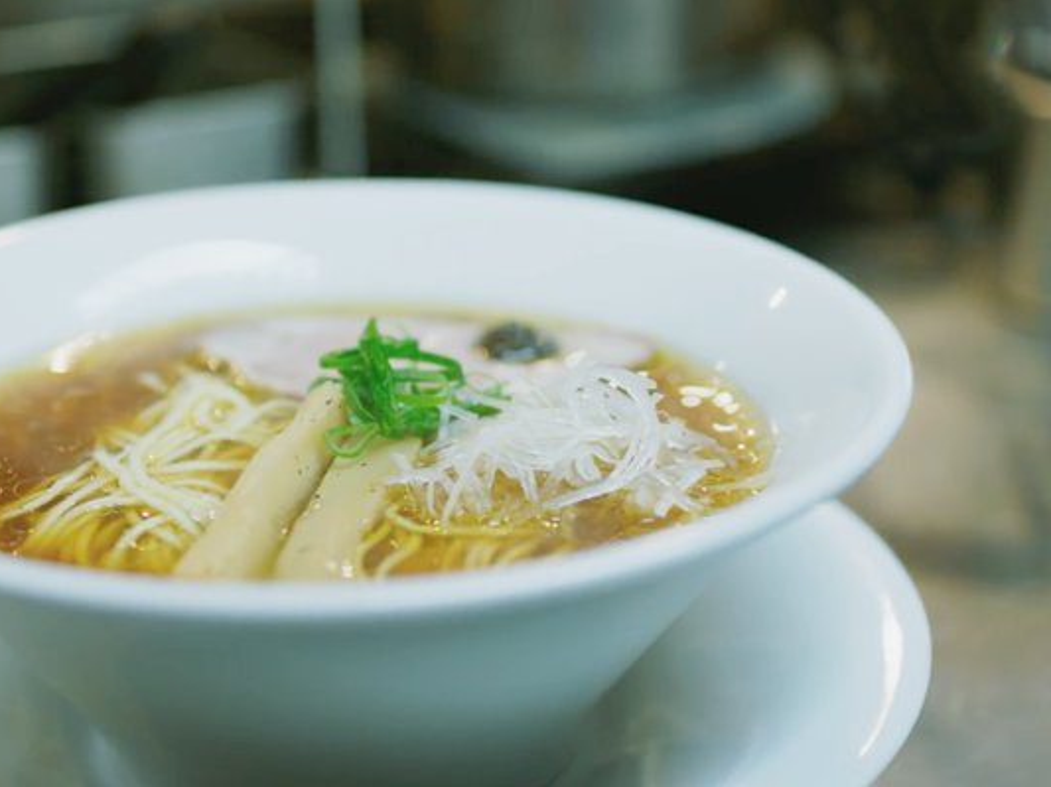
the spot at (x=975, y=482) distance from lens - 586 millimetres
the shredded white scallion at (x=566, y=448) distance from lens - 437 millimetres
the spot at (x=543, y=202) distance from lens - 519 millimetres
